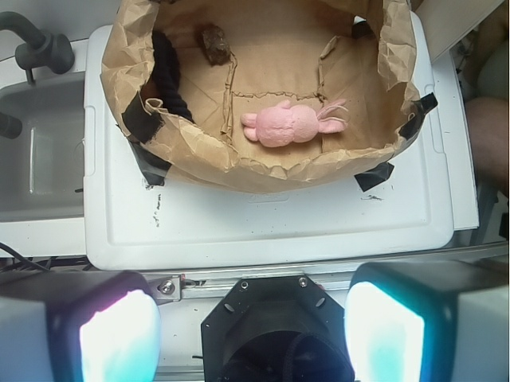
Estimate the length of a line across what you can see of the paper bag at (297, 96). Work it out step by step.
Actual span ≈ 23.5 cm
Edges: (106, 96), (417, 96)
Span in pixels = 417 - 106 = 311 px
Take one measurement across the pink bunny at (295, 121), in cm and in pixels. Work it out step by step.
Actual span ≈ 3.6 cm
Edges: (292, 106), (299, 142)
Span in pixels = sqrt((299 - 292)^2 + (142 - 106)^2) = 37 px
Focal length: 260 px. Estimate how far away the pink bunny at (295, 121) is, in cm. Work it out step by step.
Depth = focal length * actual span / span in pixels = 260 * 3.6 / 37 = 25.3 cm
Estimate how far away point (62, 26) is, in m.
0.303
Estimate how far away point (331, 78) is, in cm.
29.9
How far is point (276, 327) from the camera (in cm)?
20.7
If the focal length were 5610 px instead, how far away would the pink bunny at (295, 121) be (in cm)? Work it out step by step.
Depth = focal length * actual span / span in pixels = 5610 * 3.6 / 37 = 545.8 cm
